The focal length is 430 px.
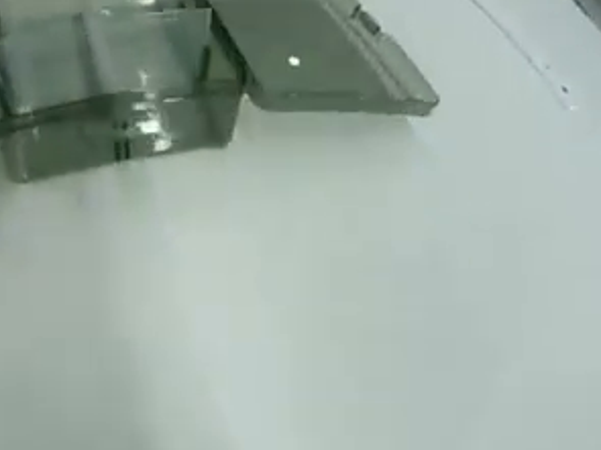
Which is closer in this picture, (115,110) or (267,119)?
(115,110)

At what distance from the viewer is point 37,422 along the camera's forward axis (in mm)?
125

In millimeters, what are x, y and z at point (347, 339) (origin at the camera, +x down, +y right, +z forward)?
(47, 21, 180)

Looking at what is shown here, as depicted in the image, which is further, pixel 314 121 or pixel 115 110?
pixel 314 121

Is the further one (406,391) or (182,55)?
(182,55)

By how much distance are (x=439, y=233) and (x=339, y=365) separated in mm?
97

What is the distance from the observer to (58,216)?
0.170 m

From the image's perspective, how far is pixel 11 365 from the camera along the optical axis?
133mm

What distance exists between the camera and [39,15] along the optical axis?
0.768 feet

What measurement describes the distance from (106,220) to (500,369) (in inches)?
8.10

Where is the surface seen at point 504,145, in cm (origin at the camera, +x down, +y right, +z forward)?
(-6.4, 15.5, 29.5)

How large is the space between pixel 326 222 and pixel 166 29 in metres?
0.123

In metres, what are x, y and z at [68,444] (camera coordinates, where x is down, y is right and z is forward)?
(0.080, -0.082, 0.125)

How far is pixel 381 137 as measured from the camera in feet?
0.827

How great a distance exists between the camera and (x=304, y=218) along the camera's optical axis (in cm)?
20.5

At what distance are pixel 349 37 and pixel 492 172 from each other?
124 millimetres

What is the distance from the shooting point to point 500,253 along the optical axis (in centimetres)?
23.7

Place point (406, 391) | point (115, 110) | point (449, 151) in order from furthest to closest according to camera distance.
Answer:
1. point (449, 151)
2. point (406, 391)
3. point (115, 110)

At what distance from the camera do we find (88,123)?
0.513ft

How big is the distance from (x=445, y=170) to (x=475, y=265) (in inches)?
2.43

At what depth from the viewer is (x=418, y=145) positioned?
0.259 meters

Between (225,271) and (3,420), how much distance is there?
0.362 ft

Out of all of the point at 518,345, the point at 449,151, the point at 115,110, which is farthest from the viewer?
the point at 449,151
